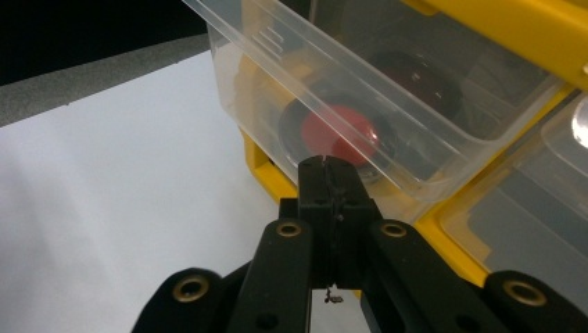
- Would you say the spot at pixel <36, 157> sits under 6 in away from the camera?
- No
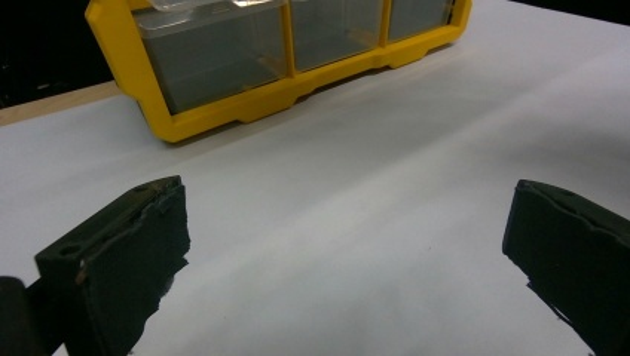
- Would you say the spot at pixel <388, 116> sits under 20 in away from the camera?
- Yes
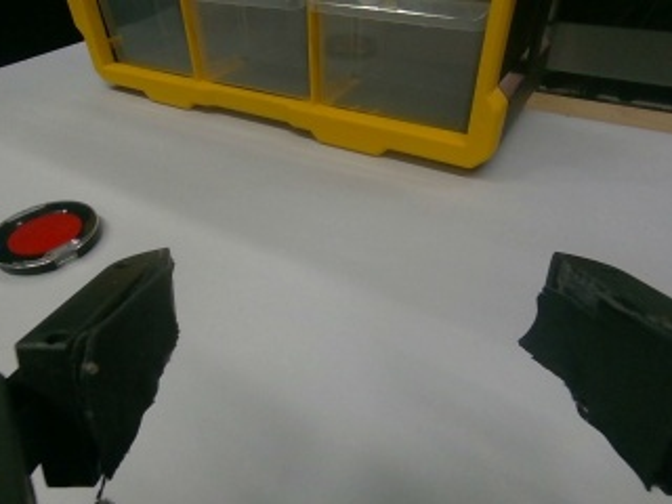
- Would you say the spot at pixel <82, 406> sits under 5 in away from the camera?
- Yes
